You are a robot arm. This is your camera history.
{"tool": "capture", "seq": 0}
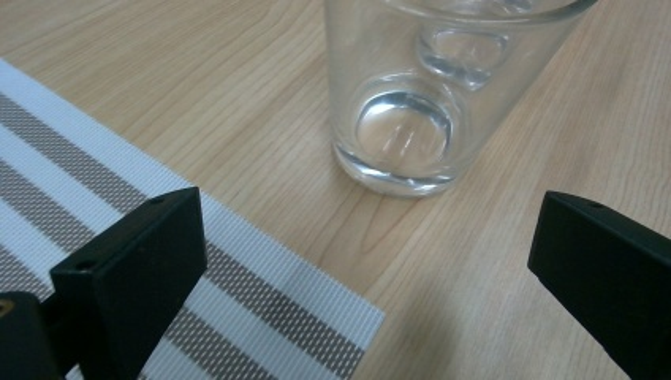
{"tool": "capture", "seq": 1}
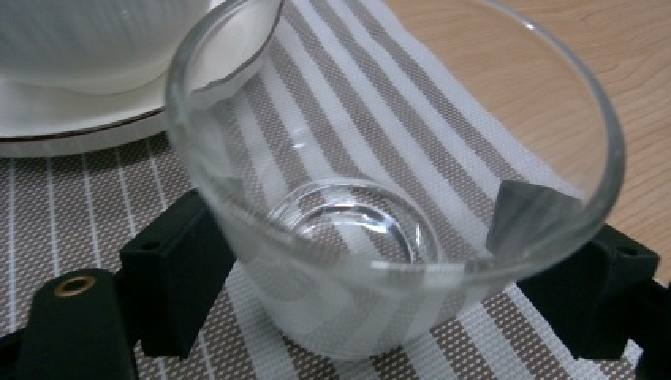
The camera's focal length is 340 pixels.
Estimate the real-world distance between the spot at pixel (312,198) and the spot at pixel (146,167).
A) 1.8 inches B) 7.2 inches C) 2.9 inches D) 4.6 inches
C)
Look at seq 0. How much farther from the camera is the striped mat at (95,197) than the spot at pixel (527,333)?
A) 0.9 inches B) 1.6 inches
A)
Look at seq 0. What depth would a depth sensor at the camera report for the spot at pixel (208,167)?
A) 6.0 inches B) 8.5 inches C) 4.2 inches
A)
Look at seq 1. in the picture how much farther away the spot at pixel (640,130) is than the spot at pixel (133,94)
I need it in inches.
1.0 inches
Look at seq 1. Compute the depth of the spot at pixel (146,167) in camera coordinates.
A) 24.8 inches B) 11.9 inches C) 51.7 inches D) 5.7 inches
D)
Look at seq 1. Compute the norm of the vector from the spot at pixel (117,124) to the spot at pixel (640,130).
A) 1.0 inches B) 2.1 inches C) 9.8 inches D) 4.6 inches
C)
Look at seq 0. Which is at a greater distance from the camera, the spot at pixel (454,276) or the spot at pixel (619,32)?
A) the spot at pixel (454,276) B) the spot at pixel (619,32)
B)
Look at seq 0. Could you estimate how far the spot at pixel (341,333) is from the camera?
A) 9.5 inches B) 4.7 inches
B)
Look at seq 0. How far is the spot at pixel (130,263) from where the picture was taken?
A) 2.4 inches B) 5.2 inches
A)
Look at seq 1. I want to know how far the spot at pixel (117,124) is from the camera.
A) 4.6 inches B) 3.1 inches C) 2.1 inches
A)
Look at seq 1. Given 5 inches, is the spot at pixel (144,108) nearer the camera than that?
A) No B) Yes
A)
